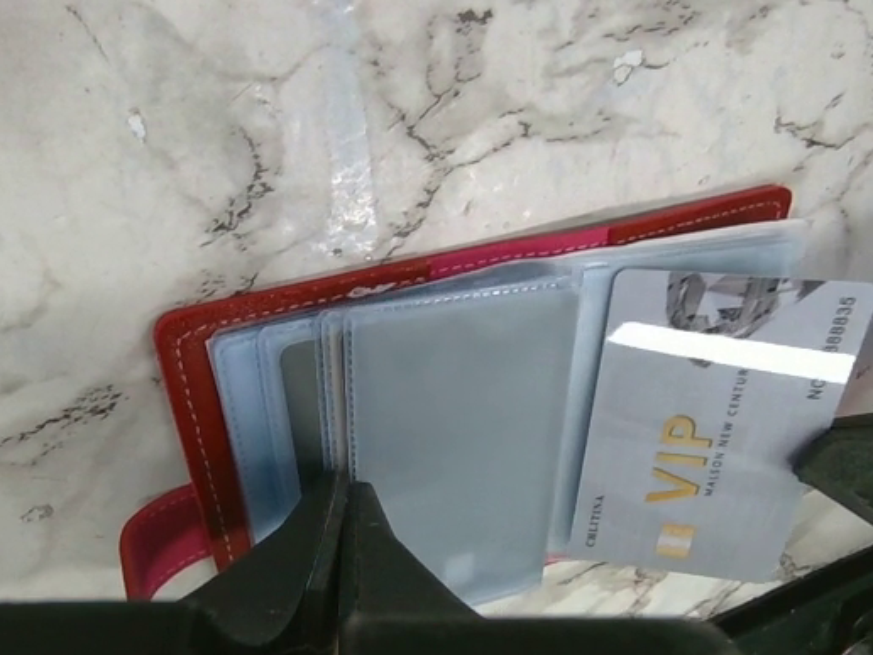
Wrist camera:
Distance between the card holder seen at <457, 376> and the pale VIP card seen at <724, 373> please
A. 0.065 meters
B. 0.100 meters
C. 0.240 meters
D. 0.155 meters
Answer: A.
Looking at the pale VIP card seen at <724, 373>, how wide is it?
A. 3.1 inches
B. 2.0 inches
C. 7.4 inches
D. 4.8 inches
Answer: B.
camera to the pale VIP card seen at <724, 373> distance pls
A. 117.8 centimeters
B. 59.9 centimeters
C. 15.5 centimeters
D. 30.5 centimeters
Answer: C.
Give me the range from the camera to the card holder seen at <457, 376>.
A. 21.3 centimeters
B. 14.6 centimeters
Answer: B.
